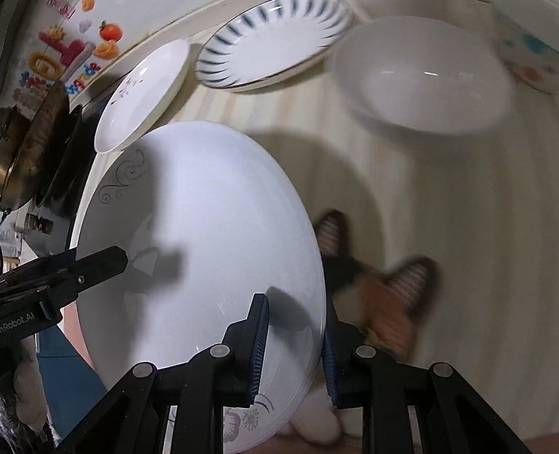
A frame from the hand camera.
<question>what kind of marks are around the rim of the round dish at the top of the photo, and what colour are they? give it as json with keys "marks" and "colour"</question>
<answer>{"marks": "short stripes", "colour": "dark blue"}</answer>
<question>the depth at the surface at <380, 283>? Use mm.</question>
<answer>Estimated at 142 mm.</answer>
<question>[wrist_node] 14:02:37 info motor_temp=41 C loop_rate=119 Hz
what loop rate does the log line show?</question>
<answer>the loop rate is 119 Hz.</answer>
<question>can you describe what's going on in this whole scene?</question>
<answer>a black robot gripper is at a big white oval dish on a light tabletop. more dishes sit behind it along the top, and the table surface has a blurry printed pattern on the right. over on the left there are some dark objects and a bit of blue.</answer>
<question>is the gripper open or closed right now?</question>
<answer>it's open, with its black fingers spread apart.</answer>
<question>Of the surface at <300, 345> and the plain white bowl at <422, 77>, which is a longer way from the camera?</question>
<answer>It would be the plain white bowl at <422, 77>.</answer>
